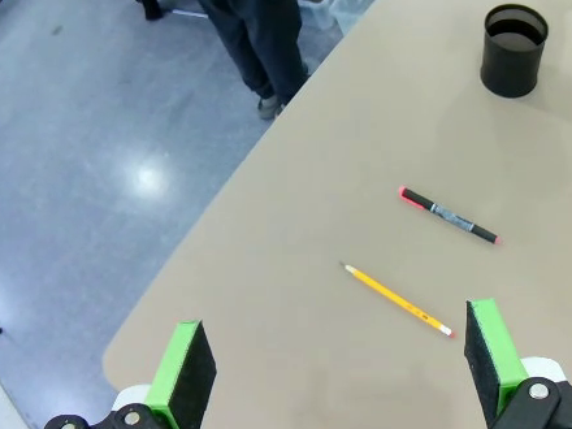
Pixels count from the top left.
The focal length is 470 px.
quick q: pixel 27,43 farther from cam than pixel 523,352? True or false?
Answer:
true
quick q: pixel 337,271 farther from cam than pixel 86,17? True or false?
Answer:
false
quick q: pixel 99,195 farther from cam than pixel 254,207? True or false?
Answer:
true
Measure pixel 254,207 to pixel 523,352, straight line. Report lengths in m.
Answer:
0.38 m
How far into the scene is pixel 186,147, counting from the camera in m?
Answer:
1.91 m
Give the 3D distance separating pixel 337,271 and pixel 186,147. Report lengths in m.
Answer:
1.47 m
